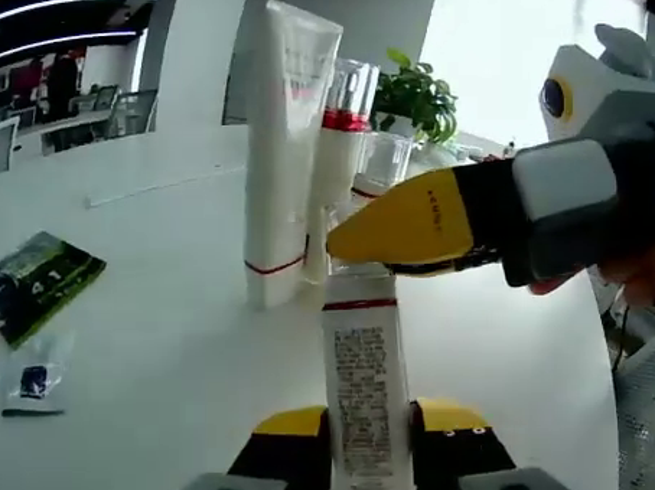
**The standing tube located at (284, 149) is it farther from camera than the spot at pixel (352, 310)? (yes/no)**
yes

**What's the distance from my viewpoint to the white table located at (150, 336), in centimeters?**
approximately 16.2 centimeters

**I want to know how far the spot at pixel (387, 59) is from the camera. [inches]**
approximately 88.0 inches

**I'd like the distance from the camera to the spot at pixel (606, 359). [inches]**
approximately 6.9 inches

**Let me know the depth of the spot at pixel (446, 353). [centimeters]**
approximately 18.3 centimeters

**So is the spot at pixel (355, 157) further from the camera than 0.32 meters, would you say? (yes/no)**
no

